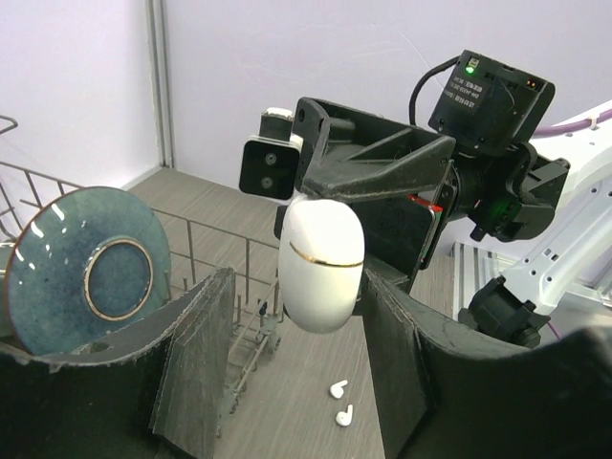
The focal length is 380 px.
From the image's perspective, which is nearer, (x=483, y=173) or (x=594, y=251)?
(x=483, y=173)

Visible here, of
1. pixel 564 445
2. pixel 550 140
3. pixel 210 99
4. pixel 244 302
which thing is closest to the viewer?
pixel 564 445

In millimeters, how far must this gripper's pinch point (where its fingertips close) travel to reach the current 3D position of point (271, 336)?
377

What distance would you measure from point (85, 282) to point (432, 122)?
0.364 meters

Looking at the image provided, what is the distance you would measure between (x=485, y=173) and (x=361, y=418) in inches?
13.72

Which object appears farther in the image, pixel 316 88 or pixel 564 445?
pixel 316 88

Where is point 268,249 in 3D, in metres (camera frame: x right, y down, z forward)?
(-0.074, 0.034, 0.721)

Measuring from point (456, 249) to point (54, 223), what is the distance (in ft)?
2.365

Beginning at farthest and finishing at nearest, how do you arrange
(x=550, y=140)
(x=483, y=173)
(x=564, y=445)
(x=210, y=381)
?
(x=550, y=140) > (x=483, y=173) > (x=210, y=381) > (x=564, y=445)

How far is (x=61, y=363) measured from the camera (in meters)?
0.042

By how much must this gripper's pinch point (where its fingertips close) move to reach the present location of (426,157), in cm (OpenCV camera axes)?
(5.4, -5.0, 0.9)

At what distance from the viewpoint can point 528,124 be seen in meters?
0.252

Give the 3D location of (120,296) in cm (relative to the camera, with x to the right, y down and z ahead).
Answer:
(-21.2, 7.5, 42.6)

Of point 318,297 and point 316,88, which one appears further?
point 316,88

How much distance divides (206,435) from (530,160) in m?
0.268

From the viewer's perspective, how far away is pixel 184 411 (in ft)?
0.278

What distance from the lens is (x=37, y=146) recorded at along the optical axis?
627mm

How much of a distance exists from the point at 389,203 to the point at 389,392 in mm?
112

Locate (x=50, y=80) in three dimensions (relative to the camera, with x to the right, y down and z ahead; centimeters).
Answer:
(-42.4, -24.9, 61.2)

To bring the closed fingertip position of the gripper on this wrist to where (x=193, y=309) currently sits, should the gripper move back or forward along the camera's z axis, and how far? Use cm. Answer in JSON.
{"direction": "back", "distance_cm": 5.1}

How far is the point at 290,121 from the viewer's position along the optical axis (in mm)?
269

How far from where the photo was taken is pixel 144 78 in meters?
0.811

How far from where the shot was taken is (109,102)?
739mm

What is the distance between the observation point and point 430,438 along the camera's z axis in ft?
0.245

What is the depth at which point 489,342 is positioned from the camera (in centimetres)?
7.6

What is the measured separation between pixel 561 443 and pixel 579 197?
1.700ft

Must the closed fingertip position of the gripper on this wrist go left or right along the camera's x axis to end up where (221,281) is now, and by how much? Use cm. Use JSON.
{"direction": "left", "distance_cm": 2.5}
